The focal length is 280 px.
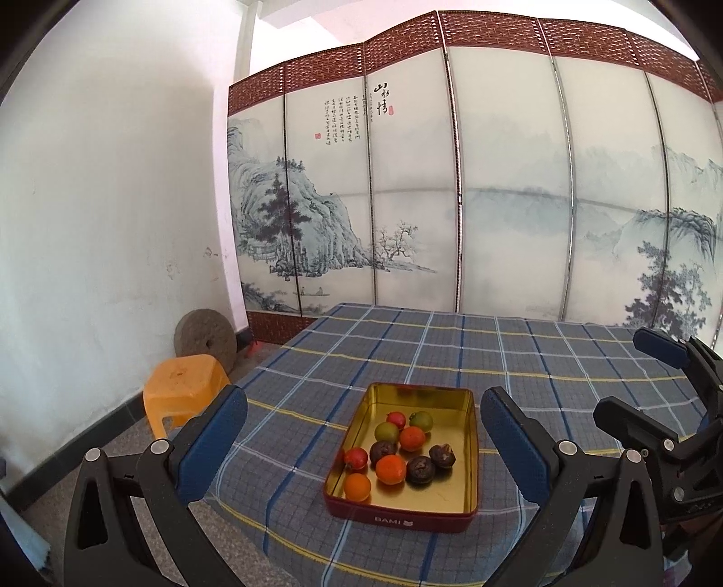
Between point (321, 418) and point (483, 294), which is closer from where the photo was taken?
point (321, 418)

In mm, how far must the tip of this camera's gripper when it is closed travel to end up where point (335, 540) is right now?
268

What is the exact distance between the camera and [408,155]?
1122 millimetres

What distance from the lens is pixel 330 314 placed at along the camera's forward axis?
0.901 metres

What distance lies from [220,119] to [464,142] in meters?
1.608

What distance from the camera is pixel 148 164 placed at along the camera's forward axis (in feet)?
3.561

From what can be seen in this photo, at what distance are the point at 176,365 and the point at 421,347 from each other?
0.914 meters

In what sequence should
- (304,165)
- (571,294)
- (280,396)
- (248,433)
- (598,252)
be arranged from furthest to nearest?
(304,165) → (571,294) → (598,252) → (280,396) → (248,433)

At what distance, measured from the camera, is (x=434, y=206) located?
1.119m

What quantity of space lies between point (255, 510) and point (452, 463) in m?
0.270

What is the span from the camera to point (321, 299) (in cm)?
164.2

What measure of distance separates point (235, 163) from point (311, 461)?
1.810 m

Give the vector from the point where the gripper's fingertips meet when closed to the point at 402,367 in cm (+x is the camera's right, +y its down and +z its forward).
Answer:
(8.7, 10.1, 46.0)

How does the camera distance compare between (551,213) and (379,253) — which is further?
(379,253)

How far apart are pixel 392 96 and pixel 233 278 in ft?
5.061

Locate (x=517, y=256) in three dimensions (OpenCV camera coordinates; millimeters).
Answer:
(639, -204, 1010)

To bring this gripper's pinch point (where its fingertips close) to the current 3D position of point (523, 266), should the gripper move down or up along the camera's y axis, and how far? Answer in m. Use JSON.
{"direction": "up", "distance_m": 0.197}

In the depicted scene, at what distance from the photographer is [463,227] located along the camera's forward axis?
1056 millimetres

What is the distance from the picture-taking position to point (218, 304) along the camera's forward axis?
1.774 meters

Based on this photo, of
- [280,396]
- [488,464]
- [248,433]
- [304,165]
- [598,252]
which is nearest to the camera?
[488,464]

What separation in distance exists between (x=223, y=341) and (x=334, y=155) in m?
1.345

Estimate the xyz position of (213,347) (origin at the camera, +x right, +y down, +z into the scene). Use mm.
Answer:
(-969, 269, 1604)

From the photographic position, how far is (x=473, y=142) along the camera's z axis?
0.915 m

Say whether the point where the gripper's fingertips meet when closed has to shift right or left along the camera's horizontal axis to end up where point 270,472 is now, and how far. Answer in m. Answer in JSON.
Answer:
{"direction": "left", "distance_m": 0.132}

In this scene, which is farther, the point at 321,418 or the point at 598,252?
the point at 598,252

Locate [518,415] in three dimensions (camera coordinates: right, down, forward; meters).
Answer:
(0.056, 0.039, 0.083)

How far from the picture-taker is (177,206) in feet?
4.427
